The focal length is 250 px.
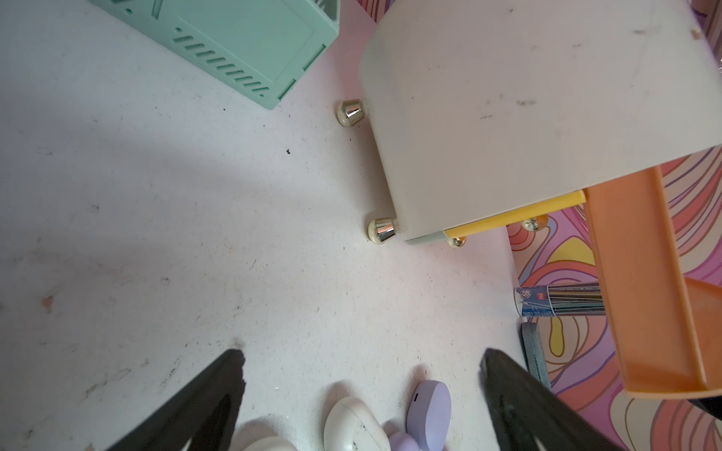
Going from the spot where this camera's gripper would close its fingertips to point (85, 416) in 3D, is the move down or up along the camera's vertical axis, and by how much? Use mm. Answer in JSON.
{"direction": "down", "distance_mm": 27}

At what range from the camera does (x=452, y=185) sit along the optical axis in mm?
176

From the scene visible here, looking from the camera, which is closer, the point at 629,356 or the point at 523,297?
the point at 629,356

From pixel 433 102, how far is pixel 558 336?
2.454ft

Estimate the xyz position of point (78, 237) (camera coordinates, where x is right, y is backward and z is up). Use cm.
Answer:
(-13.2, -11.7, -0.7)

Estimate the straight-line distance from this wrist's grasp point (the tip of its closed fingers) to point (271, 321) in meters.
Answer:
0.10

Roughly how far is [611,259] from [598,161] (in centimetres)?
5.6

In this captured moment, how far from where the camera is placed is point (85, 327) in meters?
0.11

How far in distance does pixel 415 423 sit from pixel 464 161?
0.22 metres

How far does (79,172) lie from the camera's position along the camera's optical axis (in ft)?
0.40

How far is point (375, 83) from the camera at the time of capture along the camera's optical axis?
8.95 inches

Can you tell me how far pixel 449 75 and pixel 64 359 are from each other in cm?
24.4

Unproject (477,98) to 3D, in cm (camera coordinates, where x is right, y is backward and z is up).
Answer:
(7.2, -15.9, 7.3)

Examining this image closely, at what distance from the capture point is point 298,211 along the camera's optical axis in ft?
0.69

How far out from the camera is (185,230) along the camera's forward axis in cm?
14.9

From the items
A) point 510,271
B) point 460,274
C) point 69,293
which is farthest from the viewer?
point 510,271

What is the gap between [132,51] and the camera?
15.1 cm

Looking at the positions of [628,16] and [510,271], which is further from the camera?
[510,271]

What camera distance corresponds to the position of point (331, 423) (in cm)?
17.4

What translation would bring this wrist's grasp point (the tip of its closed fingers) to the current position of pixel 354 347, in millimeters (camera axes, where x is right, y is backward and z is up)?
(-7, -124, -52)

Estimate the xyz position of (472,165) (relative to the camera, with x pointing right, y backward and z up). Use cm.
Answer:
(7.2, -16.5, 3.4)

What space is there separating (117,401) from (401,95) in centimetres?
23.9

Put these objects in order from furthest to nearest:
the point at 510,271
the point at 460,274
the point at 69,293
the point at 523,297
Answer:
the point at 510,271
the point at 523,297
the point at 460,274
the point at 69,293

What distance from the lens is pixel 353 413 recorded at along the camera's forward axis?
0.18 m

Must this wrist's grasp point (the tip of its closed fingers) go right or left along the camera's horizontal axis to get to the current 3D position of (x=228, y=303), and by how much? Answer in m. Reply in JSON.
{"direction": "left", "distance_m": 0.083}

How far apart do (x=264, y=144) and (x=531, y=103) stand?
0.18m

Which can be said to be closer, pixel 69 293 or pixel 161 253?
pixel 69 293
